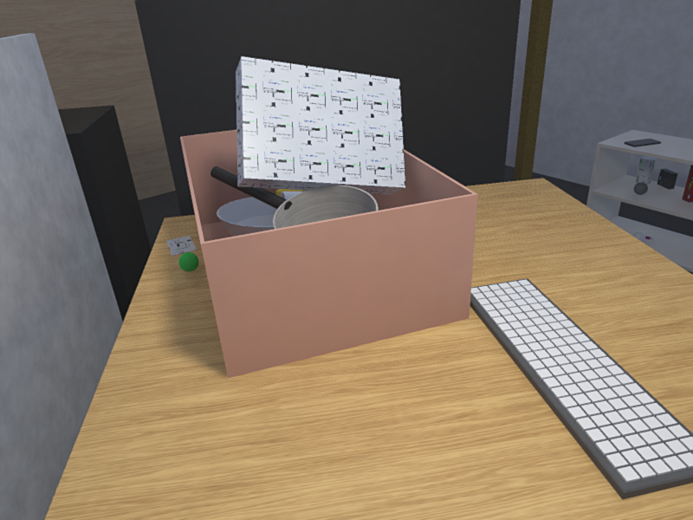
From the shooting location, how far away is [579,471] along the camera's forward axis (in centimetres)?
58.9

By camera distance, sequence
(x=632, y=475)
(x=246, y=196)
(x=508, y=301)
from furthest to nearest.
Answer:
(x=246, y=196) > (x=508, y=301) > (x=632, y=475)

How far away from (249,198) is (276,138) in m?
0.407

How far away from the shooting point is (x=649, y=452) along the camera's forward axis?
0.586 m

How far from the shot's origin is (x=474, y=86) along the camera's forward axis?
1566mm

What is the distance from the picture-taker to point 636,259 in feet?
3.320

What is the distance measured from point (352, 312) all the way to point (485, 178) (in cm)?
108.8

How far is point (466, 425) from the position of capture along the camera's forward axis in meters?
0.658

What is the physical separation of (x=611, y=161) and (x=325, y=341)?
2188 millimetres

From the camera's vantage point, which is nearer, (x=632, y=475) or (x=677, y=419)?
(x=632, y=475)

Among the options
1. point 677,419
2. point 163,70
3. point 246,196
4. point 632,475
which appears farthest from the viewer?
point 163,70

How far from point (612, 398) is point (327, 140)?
1.902 ft

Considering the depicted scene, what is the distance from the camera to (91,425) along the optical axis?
2.268 feet

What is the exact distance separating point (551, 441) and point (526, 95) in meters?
2.084

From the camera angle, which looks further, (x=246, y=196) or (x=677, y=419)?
(x=246, y=196)

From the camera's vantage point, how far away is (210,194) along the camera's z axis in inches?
48.86

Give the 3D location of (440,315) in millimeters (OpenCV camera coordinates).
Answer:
(153, 89, 842)

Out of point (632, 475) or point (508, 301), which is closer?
point (632, 475)

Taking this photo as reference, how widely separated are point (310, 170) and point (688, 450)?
2.115 feet

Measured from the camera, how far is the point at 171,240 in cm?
120.1

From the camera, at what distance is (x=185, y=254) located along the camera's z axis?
3.430 ft

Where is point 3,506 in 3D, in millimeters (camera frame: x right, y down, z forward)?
(-529, 380, 798)

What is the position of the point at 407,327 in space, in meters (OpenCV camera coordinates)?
(0.098, 0.108, 0.831)
